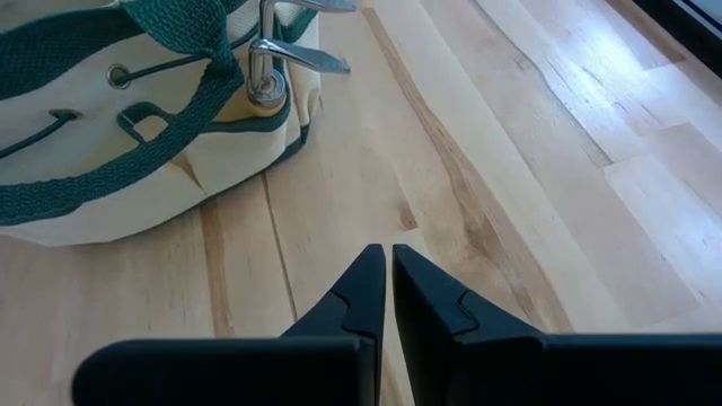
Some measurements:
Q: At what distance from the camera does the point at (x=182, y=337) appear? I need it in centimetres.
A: 20.1 centimetres
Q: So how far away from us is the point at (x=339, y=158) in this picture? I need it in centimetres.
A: 25.9 centimetres
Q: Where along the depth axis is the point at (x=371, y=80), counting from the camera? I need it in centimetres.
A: 29.5 centimetres
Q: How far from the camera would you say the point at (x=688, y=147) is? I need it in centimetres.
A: 25.5 centimetres
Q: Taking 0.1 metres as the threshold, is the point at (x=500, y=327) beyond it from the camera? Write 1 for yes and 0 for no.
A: 0
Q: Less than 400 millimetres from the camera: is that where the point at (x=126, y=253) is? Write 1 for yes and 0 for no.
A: 1
